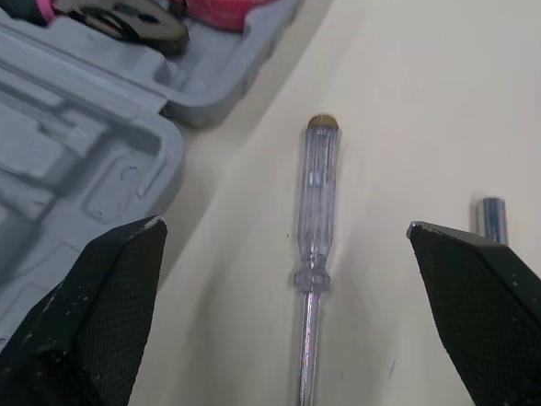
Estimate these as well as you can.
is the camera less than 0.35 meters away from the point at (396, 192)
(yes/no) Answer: Yes
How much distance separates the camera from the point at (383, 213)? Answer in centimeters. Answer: The point at (383, 213) sits about 14.6 centimeters away.
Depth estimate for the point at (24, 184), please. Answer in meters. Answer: It's 0.128 meters away.
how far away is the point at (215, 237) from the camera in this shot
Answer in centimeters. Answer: 13.7 centimeters, roughly.
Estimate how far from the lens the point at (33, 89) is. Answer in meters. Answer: About 0.139 meters.
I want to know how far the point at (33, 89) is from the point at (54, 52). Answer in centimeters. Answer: I get 1.8 centimeters.
